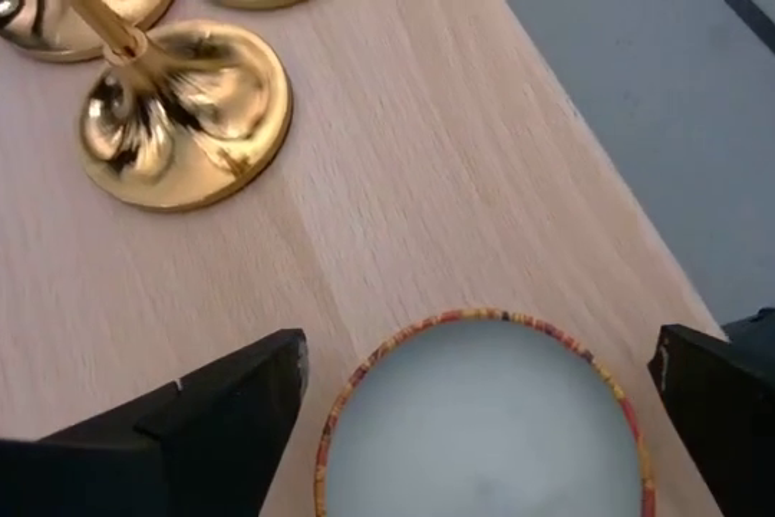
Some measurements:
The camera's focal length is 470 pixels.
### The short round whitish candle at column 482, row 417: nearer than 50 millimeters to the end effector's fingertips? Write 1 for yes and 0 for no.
1

